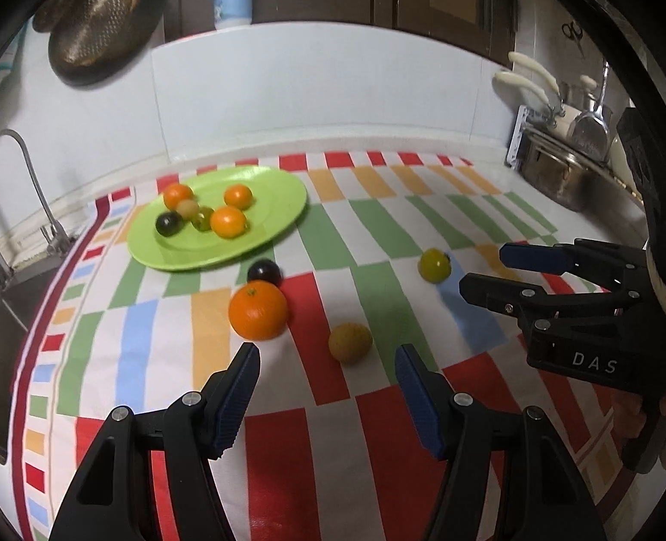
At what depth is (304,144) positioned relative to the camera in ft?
1.280

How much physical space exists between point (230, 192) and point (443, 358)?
26.5 centimetres

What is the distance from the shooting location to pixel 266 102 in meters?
0.338

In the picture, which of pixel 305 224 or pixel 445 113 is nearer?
pixel 305 224

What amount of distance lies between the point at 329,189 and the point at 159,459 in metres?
0.337

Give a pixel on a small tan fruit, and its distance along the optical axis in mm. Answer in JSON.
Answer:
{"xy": [351, 341], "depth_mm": 151}

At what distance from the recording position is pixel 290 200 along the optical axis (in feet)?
0.927

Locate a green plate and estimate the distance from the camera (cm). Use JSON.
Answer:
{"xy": [283, 208], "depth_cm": 27.5}

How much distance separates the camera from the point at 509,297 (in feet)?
0.357

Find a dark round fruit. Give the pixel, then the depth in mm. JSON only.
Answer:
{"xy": [265, 272], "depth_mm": 193}

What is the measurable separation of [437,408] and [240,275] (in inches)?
7.47

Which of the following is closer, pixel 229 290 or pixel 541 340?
pixel 541 340

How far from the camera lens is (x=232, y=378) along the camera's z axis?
0.280ft

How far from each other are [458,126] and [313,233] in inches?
16.58

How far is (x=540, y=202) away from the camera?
37.4cm

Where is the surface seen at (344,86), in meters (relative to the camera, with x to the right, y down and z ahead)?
(0.020, -0.296, 0.350)

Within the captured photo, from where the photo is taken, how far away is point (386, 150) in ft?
1.412

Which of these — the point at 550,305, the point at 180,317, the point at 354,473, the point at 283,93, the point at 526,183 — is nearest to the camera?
the point at 550,305

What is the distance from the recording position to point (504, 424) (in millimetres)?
60

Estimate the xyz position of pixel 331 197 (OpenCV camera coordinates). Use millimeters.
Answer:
(-2, -90, 317)

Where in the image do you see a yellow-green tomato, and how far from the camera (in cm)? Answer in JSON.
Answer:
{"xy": [434, 265], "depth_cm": 20.3}
